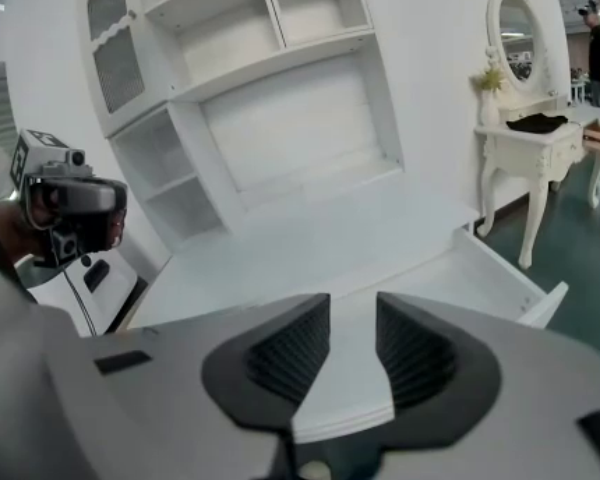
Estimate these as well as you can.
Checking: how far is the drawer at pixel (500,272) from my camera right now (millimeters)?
~323 mm.

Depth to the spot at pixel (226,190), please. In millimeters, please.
~849 mm.

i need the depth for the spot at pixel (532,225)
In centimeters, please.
~66.2 cm.

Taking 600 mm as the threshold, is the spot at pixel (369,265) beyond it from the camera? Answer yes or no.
No.

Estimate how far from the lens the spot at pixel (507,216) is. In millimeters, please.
~1081 mm.

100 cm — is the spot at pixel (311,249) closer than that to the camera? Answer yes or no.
Yes.

